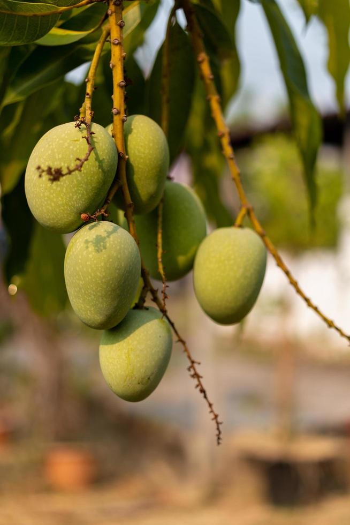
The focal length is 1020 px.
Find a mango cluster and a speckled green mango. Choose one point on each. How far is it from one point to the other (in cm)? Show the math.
Mango cluster: pixel (119, 252), depth: about 94.9 cm
Speckled green mango: pixel (72, 186), depth: about 94.7 cm
Gap in the image plane: about 7.5 cm
Depth gap = 94.9 - 94.7 = 0.2 cm
Distance = sqrt(gap in the image plane^2 + depth gap^2) = sqrt(7.5^2 + 0.2^2) = 7.5 cm
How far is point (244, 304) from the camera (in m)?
1.12
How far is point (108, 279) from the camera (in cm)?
95.2
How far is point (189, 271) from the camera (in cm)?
116.2
